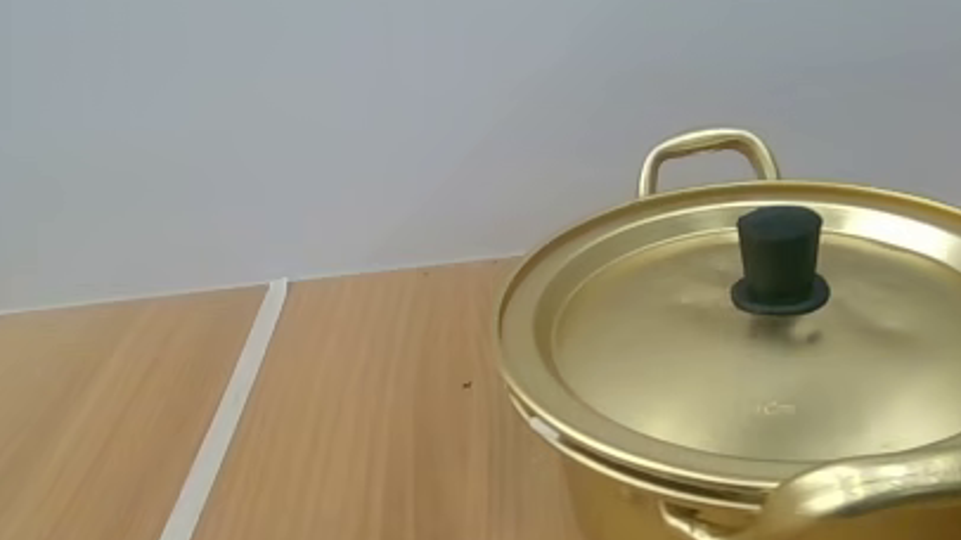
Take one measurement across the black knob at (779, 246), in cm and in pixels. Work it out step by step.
Real span ~ 3.1 cm
Opposite edges: (779, 207), (779, 316)
Apparent span = 316 - 207 = 109 px
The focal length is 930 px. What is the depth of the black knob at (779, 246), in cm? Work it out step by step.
Distance = focal length * real span / apparent span = 930 * 3.1 / 109 = 26.4 cm
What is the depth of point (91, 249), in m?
0.487
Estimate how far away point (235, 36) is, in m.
0.424
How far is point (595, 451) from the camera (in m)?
0.233
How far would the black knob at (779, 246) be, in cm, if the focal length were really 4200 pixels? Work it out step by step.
Distance = focal length * real span / apparent span = 4200 * 3.1 / 109 = 119.4 cm
